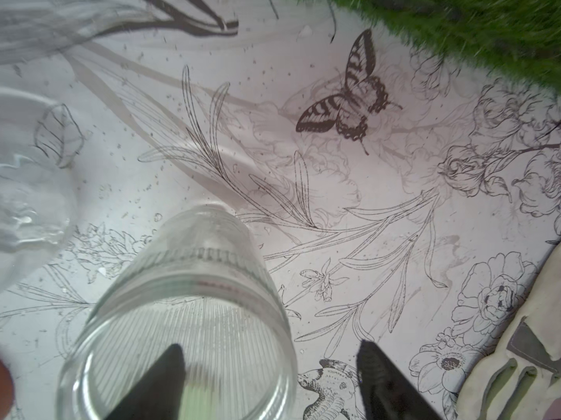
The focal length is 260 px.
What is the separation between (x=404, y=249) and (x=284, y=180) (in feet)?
0.44

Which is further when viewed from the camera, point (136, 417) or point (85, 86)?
point (85, 86)

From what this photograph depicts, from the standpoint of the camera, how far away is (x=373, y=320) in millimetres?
261

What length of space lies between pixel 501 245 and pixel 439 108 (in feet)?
0.50

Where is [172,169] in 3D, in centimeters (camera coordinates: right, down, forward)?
(-8.3, -2.8, 19.7)

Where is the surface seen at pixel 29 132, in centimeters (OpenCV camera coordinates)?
(-17.1, -4.9, 17.3)

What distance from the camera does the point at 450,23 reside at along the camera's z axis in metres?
0.20

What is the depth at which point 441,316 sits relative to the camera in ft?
0.91

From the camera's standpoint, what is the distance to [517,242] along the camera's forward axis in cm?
28.1

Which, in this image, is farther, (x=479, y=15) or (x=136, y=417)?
(x=479, y=15)

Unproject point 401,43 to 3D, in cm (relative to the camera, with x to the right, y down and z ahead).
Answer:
(9.7, -12.6, 21.6)

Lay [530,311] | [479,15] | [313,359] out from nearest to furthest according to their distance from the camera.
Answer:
1. [479,15]
2. [313,359]
3. [530,311]

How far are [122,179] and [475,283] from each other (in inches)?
13.51

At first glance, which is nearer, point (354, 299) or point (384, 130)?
point (384, 130)

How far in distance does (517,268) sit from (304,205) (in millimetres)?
247

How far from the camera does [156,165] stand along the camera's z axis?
194 mm

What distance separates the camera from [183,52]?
0.603ft

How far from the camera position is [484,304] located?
287 mm

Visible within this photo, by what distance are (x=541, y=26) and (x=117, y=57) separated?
1.024ft

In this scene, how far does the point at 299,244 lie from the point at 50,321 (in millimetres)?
204

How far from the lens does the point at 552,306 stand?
0.951 feet

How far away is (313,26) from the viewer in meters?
0.20

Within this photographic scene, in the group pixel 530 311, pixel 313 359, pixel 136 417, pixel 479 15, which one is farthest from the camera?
pixel 530 311
